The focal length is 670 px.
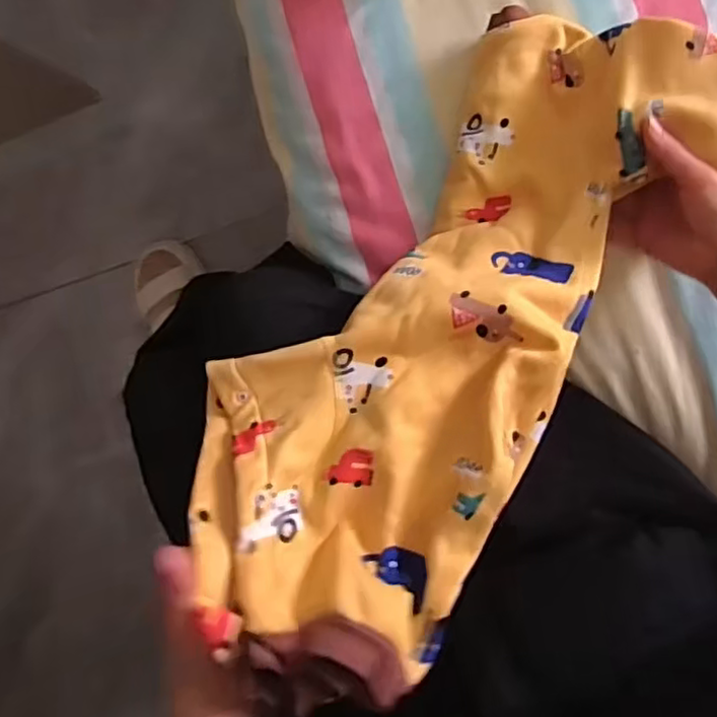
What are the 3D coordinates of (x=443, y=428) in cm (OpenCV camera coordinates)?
(6.0, 4.3, 44.4)

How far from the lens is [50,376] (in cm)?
115.9

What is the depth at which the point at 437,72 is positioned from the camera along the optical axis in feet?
1.730

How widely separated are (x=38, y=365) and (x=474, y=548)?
92.1 centimetres

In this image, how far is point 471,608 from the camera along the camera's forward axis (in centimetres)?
40.8

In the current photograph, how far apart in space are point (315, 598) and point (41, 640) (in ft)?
3.079

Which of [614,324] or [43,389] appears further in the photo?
[43,389]

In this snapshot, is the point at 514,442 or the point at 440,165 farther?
the point at 440,165

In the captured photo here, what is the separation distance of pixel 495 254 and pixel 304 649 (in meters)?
0.281

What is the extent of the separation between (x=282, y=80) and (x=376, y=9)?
0.343 ft

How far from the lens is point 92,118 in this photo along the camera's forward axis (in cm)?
106.6

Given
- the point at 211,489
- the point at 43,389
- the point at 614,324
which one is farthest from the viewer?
the point at 43,389

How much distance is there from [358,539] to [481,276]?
0.631ft

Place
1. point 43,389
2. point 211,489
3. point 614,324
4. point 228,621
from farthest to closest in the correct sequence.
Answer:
point 43,389 > point 614,324 > point 211,489 > point 228,621

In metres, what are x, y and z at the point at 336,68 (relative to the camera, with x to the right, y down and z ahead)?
(-0.015, -0.247, 0.546)

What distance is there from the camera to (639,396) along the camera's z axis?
20.48 inches

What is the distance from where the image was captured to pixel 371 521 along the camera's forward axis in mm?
445

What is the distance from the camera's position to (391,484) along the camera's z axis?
1.434 ft

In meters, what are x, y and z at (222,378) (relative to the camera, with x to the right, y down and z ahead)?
(-0.085, 0.010, 0.474)

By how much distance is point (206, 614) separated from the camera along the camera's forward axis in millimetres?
406

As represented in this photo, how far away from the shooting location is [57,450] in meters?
1.191

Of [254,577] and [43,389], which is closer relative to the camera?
[254,577]

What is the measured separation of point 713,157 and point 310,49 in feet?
1.109
